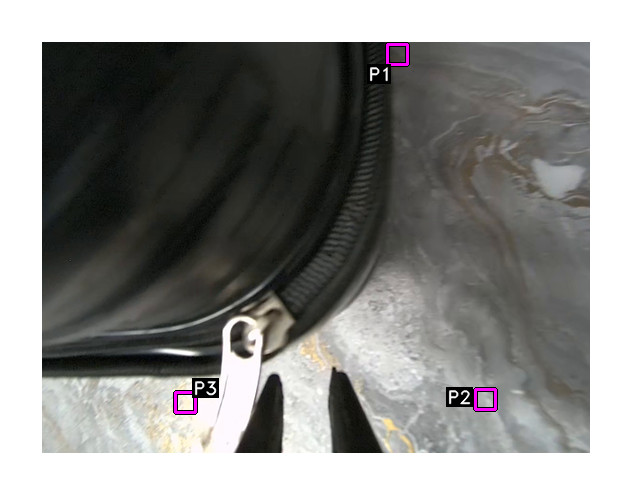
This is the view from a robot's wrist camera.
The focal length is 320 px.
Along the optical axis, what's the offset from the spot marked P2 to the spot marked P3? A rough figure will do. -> 5 centimeters.
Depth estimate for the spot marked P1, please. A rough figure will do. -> 19 centimeters.
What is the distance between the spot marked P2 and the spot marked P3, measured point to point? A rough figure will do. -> 17 centimeters.
